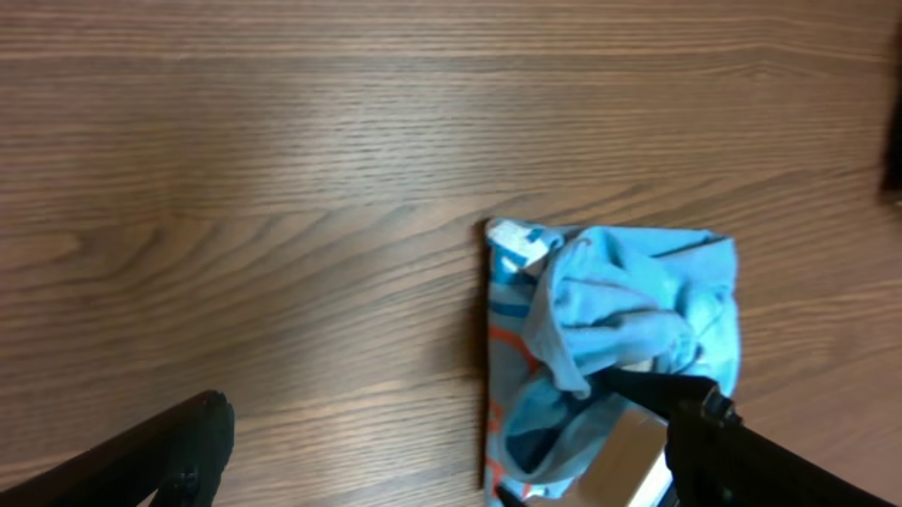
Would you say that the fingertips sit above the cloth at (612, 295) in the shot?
no
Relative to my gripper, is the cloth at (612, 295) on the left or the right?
right
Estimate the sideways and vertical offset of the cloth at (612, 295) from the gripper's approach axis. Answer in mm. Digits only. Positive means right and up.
(103, -80)
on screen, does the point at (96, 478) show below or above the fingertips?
below
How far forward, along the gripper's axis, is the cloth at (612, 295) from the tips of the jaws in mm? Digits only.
182
